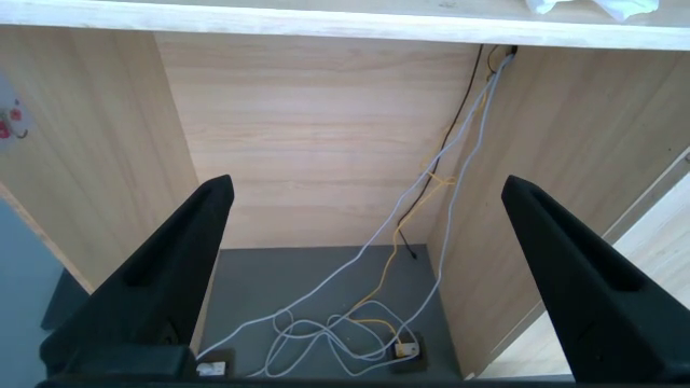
Query: The point at x=83, y=24 closer than 40 cm to the lens?
Options: No | Yes
Result: Yes
Query: What's the distance from my viewpoint to the point at x=438, y=168?
Options: 32.2 cm | 105.5 cm | 58.2 cm
Result: 105.5 cm
Query: Let me check the distance from the point at x=396, y=136 to the point at x=239, y=341.
Options: 36.8 cm | 74.0 cm
Result: 74.0 cm
Query: What distance is the point at x=322, y=77 from the camera at?
Options: 83.4 cm | 51.2 cm
Result: 83.4 cm
Query: i need the depth for the point at x=456, y=346
Options: 109.2 cm | 11.2 cm | 24.0 cm | 51.2 cm
Result: 109.2 cm
Query: Determine whether the point at x=396, y=136 or the point at x=327, y=299 is closer to the camera.
Options: the point at x=396, y=136 | the point at x=327, y=299
Result: the point at x=396, y=136
